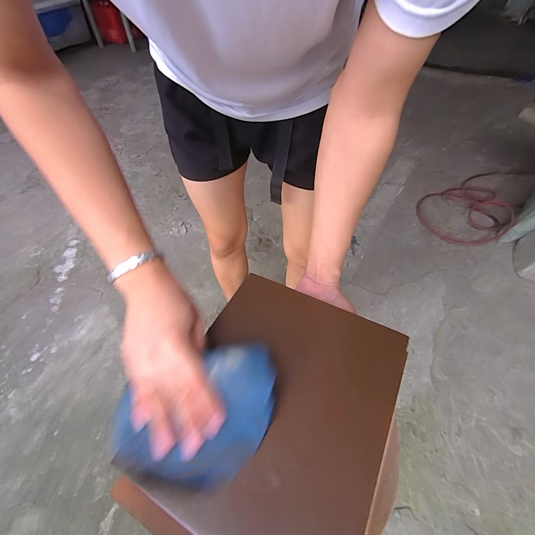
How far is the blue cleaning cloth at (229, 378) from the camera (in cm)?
25.9
